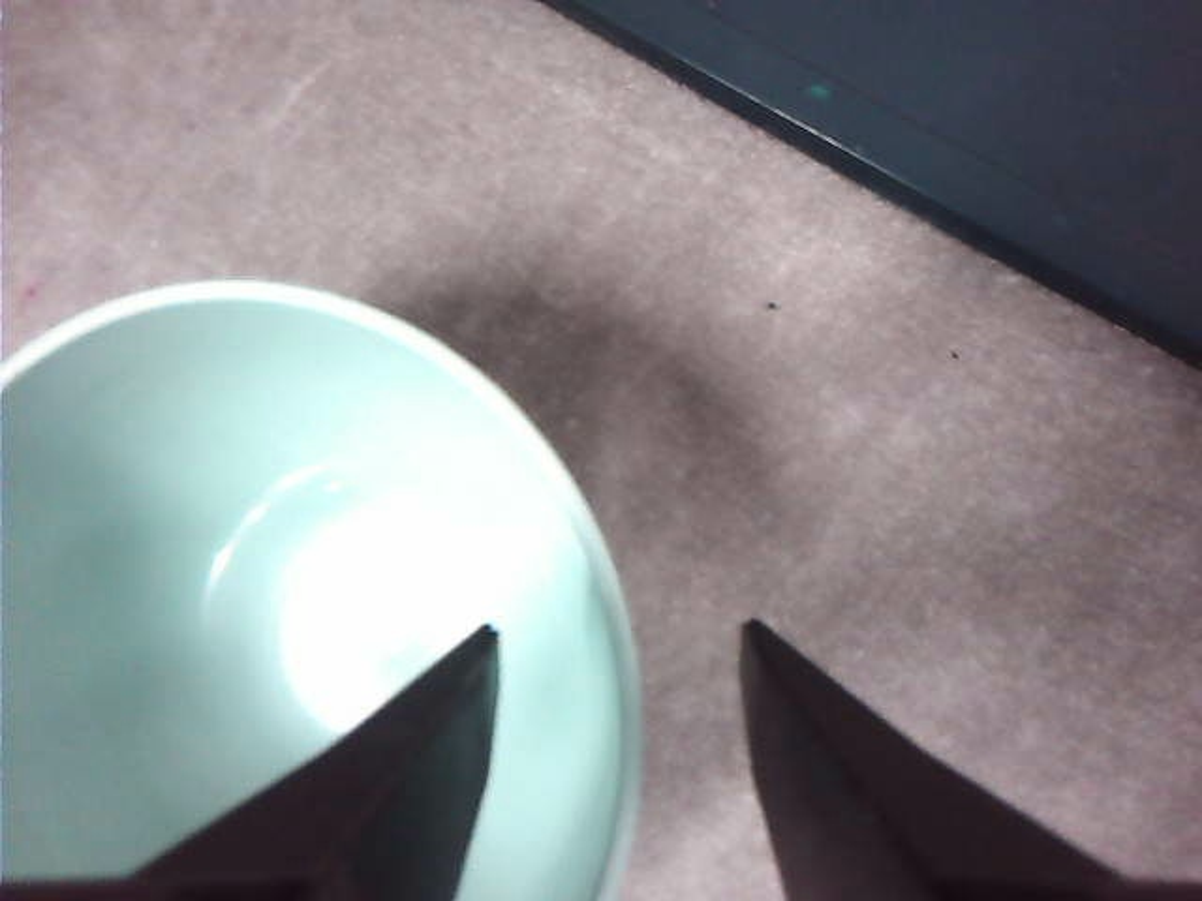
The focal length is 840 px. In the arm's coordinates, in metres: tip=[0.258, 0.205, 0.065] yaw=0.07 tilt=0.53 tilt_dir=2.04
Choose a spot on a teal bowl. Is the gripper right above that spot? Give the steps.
Teal bowl: at (273, 498)
Where the gripper would land: (622, 650)
Gap right in the picture ≈ -0.076 m
Gap up in the picture ≈ 0.023 m
Picture right, in the arm's axes = (cos(yaw), sin(yaw)) = (cos(0.07), sin(0.07)) = (0.998, 0.070)
Picture up, in the arm's axes = (-sin(yaw), cos(yaw)) = (-0.070, 0.998)
Move = gap right * picture right + gap up * picture up = -0.076 * (0.998, 0.070) + 0.023 * (-0.070, 0.998) = (-0.077, 0.018) m
New position = tip + move = (0.258, 0.205) + (-0.077, 0.018) = (0.181, 0.223) m
Length of the move = sqrt((-0.077)^2 + 0.018^2) = 0.079 m
Lined up (within 0.02 m)? 0.079 >= 0.02, so no
